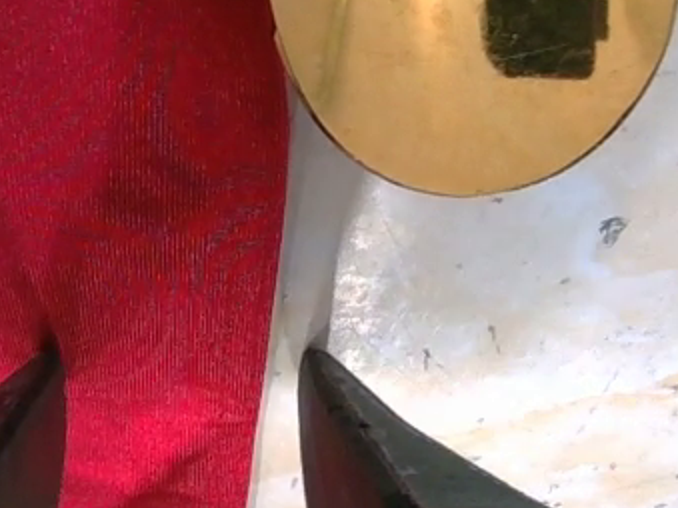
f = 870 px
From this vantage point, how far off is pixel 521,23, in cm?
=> 8.2
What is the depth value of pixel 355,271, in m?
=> 0.134
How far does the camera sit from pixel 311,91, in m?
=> 0.085
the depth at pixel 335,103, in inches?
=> 3.4
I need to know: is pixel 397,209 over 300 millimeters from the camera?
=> Nope
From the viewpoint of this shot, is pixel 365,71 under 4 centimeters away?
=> Nope
